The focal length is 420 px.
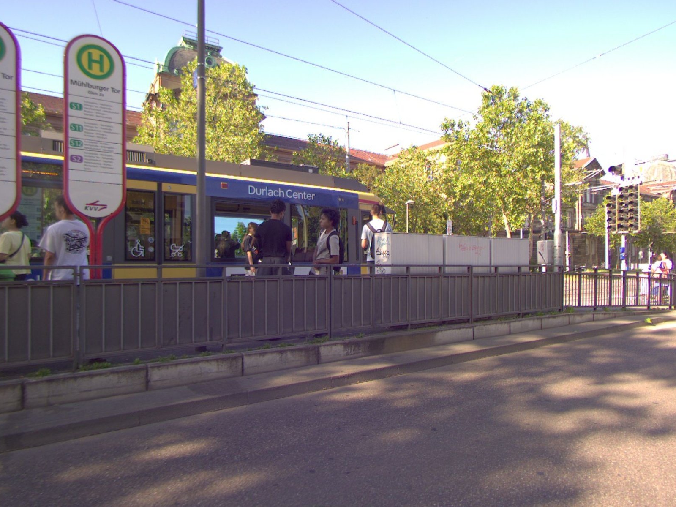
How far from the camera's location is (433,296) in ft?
21.6

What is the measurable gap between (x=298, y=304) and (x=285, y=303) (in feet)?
0.61

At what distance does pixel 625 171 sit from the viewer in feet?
51.6

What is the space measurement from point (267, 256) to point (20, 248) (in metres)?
2.96

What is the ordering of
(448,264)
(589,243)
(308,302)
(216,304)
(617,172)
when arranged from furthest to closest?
(589,243)
(617,172)
(448,264)
(308,302)
(216,304)

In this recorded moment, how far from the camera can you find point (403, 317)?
6.26 metres

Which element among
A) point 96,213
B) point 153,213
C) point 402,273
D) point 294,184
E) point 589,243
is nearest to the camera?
point 96,213

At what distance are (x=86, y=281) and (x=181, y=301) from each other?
0.91 meters

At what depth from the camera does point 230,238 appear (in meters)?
8.54

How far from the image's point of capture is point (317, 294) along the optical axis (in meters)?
5.36

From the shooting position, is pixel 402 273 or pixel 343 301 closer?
pixel 343 301

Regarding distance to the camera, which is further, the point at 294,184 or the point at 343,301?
the point at 294,184

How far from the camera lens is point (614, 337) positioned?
7.65 m

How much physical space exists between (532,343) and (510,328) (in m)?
0.53

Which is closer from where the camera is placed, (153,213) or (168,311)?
(168,311)

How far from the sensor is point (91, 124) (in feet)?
13.4

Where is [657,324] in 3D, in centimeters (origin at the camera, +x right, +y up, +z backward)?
(681, -147, -911)

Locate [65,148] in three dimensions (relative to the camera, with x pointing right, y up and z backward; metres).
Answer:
(-2.63, 0.97, -3.95)

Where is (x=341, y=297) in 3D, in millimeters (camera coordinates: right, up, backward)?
(39, -562, -5560)

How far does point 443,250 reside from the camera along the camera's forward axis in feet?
22.6

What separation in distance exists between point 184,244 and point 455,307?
5.07 m

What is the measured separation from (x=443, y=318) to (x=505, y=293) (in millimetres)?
1627

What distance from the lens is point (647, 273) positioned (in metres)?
13.2
